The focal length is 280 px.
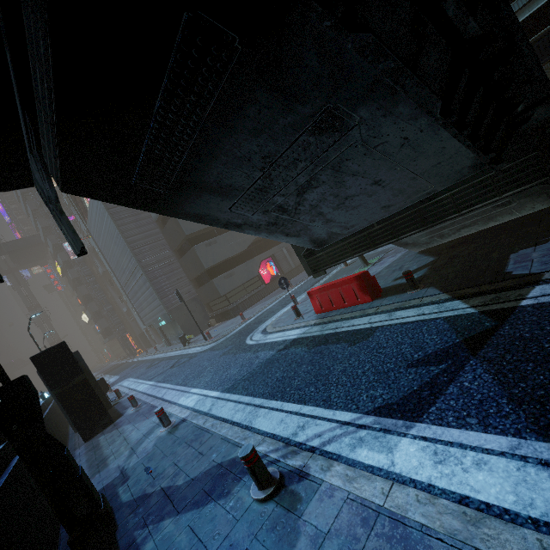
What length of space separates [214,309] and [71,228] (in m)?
20.6

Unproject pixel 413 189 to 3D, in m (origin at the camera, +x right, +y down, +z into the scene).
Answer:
(2.59, -1.59, 5.13)

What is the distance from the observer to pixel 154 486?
524 cm

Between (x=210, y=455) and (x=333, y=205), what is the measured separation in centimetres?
541

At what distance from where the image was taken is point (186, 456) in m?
5.67

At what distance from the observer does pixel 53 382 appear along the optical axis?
9.94 meters

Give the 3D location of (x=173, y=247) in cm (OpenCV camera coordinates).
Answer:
(-895, -238, 2416)

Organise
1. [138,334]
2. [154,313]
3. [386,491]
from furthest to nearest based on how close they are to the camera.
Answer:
[138,334], [154,313], [386,491]

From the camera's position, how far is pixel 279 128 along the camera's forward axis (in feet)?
11.7

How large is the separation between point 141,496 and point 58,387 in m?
7.19

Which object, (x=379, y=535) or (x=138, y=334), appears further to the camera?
(x=138, y=334)

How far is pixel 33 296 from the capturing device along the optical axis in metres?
59.7

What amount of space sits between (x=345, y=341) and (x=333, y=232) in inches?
107

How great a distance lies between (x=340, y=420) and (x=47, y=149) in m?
5.98

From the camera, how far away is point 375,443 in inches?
138

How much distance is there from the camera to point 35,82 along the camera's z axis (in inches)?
125

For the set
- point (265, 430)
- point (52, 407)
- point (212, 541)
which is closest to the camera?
point (212, 541)

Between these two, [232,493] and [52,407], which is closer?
[232,493]

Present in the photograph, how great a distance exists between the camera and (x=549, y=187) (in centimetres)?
680

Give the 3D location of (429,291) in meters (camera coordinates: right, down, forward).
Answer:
(3.87, 0.42, 6.90)

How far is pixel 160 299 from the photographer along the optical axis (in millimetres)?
22734

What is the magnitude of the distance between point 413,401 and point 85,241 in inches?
1835
